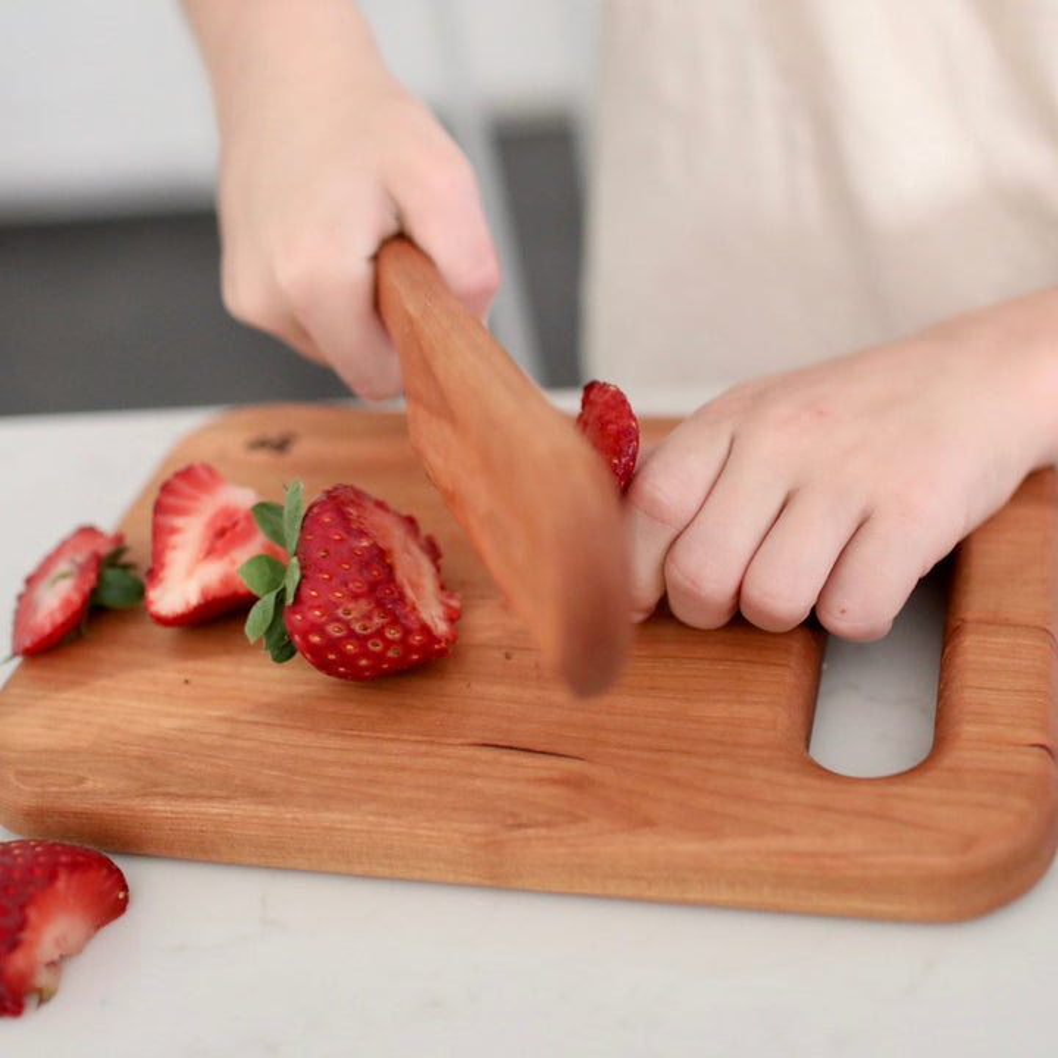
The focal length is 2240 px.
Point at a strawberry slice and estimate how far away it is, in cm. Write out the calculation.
Position in the image: (351, 587)
Edge pixels: (259, 519), (454, 642)
Span in pixels = √((454 - 259)² + (642 - 519)²) = 231 px
True span ≈ 4.7 cm
Distance = focal length × true span / span in pixels = 2240 × 4.7 / 231 = 45.6 cm
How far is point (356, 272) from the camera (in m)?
0.502
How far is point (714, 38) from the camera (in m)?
0.605
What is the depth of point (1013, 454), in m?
0.475
